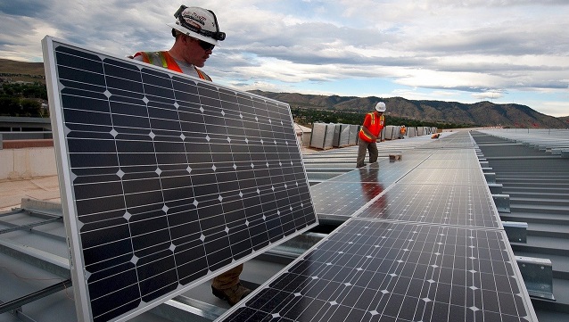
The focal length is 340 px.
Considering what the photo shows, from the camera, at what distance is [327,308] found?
7.01ft

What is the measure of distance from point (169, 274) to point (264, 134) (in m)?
1.99

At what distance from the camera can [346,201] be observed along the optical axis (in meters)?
5.38

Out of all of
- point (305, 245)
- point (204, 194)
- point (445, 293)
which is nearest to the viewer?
point (445, 293)

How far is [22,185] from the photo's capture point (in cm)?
1603

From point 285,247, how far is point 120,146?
2.33 meters

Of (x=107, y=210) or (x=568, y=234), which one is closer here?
(x=107, y=210)

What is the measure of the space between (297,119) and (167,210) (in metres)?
52.4

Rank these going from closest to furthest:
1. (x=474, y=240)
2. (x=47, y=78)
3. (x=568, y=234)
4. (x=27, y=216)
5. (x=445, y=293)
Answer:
(x=47, y=78), (x=445, y=293), (x=474, y=240), (x=568, y=234), (x=27, y=216)

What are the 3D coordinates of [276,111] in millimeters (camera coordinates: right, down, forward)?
(-105, -610, 4242)

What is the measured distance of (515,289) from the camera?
7.41 ft

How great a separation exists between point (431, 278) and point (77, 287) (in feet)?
7.39

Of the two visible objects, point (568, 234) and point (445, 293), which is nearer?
point (445, 293)

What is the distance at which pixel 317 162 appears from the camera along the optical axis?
48.1 ft

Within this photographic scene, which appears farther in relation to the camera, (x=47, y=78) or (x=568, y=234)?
(x=568, y=234)

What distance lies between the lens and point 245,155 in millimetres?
3373

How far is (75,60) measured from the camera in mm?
2086

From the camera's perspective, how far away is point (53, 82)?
6.23ft

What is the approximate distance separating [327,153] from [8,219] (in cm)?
1540

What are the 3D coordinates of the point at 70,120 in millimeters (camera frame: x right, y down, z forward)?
(-1216, -229, 1943)

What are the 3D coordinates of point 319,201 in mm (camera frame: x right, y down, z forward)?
(571, 650, 5527)

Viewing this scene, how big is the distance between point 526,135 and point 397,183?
26643mm

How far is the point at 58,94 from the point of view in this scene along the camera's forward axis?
1901 millimetres
